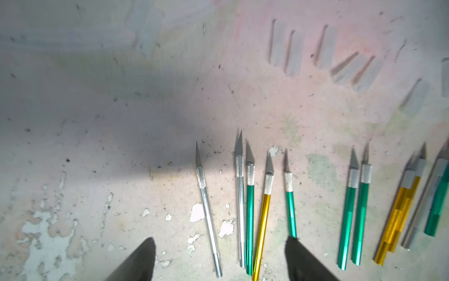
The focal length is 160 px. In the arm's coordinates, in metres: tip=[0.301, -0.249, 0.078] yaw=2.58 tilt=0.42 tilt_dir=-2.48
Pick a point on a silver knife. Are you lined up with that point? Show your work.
Silver knife: at (206, 207)
Where the gripper would land: (209, 195)
Offset right in the image ~ -0.003 m
Offset up in the image ~ -0.011 m
Image right, in the arm's axes = (cos(yaw), sin(yaw)) = (cos(2.58), sin(2.58)) = (-0.846, 0.533)
Image up, in the arm's axes = (-sin(yaw), cos(yaw)) = (-0.533, -0.846)
Move = offset right * image right + offset up * image up = -0.003 * (-0.846, 0.533) + (-0.011) * (-0.533, -0.846) = (0.008, 0.008) m
Goal = tip + move = (0.301, -0.249) + (0.008, 0.008) = (0.309, -0.241) m
Length of the move = sqrt(0.008**2 + 0.008**2) = 0.011 m
Lined up (within 0.02 m)? 0.011 < 0.02, so yes
